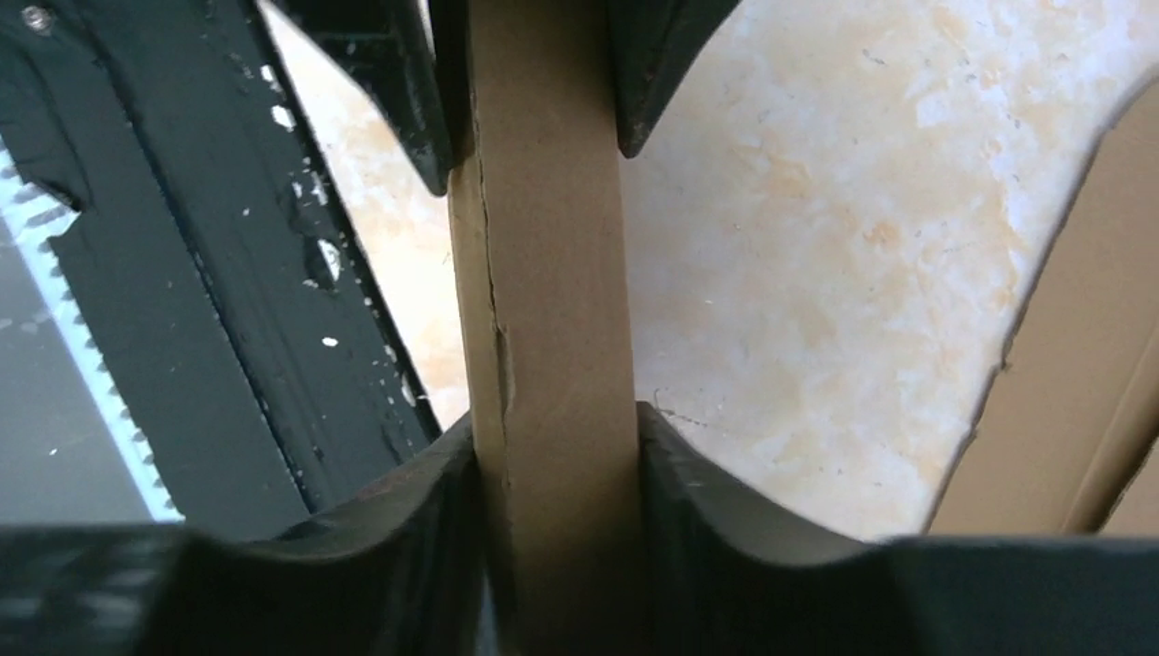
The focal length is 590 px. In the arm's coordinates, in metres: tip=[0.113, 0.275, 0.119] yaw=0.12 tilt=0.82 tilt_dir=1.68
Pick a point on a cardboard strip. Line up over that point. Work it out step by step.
Cardboard strip: pixel (537, 222)
Spot straight below the gripper: (564, 413)
Offset right in the picture ≈ -0.005 m
Offset up in the picture ≈ 0.042 m
Picture right, in the arm's axes = (cos(yaw), sin(yaw)) = (cos(0.12), sin(0.12)) = (0.993, 0.120)
Picture up, in the arm's axes = (-sin(yaw), cos(yaw)) = (-0.120, 0.993)
Move = offset right × picture right + offset up × picture up = -0.005 × (0.993, 0.120) + 0.042 × (-0.120, 0.993) = (-0.010, 0.041) m
Goal = tip + move = (0.113, 0.275) + (-0.010, 0.041) = (0.103, 0.316) m
Distance to move = √((-0.010)² + 0.041²) = 0.042 m
Already lined up (within 0.02 m)? 0.042 ≥ 0.02, so no
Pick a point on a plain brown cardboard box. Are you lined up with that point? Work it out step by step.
Plain brown cardboard box: pixel (1068, 422)
Spot straight below the gripper: (564, 413)
Offset right in the picture ≈ 0.221 m
Offset up in the picture ≈ -0.023 m
Picture right, in the arm's axes = (cos(yaw), sin(yaw)) = (cos(0.12), sin(0.12)) = (0.993, 0.120)
Picture up, in the arm's axes = (-sin(yaw), cos(yaw)) = (-0.120, 0.993)
Move = offset right × picture right + offset up × picture up = 0.221 × (0.993, 0.120) + (-0.023) × (-0.120, 0.993) = (0.222, 0.004) m
Goal = tip + move = (0.113, 0.275) + (0.222, 0.004) = (0.335, 0.279) m
Distance to move = √(0.222² + 0.004²) = 0.222 m
Lined up (within 0.02 m)? 0.222 ≥ 0.02, so no
